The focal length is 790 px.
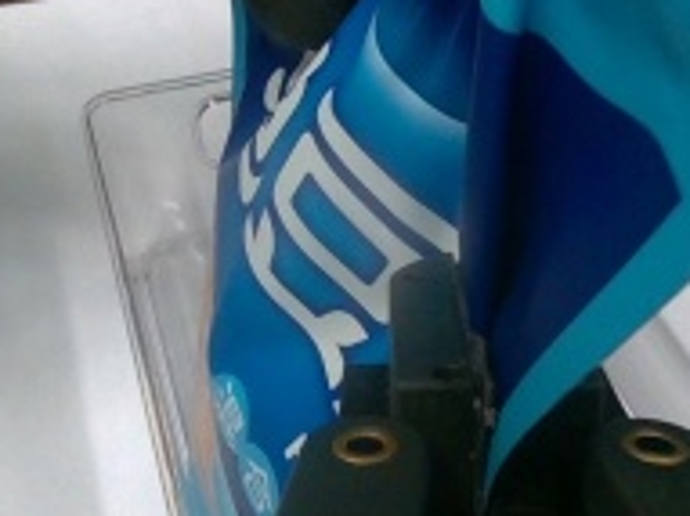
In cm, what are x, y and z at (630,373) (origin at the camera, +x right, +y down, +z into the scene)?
(10.6, 4.3, 28.4)

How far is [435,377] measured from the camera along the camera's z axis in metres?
0.078

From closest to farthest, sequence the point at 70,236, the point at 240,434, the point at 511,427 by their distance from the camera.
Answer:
the point at 511,427
the point at 240,434
the point at 70,236

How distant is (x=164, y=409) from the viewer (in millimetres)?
274

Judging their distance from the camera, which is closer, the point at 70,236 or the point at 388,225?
the point at 388,225

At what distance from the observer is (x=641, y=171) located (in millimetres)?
61

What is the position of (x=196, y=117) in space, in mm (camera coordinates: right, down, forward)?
(-51, -49, 281)

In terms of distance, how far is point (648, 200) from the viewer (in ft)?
0.200

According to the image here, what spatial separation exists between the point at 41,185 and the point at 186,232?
71 millimetres

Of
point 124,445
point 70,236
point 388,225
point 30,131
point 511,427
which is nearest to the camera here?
point 511,427

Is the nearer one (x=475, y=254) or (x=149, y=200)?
(x=475, y=254)

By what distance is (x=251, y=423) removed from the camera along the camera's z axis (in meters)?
0.145

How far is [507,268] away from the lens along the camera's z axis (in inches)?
3.23

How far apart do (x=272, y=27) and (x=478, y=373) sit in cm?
9.3

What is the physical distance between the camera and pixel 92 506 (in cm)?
25.1

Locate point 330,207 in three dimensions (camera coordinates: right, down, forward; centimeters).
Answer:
(-0.2, -0.8, 11.9)

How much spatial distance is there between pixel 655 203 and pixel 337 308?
0.070 meters

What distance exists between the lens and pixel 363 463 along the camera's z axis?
0.069 metres

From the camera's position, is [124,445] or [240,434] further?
[124,445]

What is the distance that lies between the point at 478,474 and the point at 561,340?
0.016 meters

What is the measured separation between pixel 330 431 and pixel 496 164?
3.1cm

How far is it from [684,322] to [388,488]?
0.877ft

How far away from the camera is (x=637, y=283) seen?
6.3cm
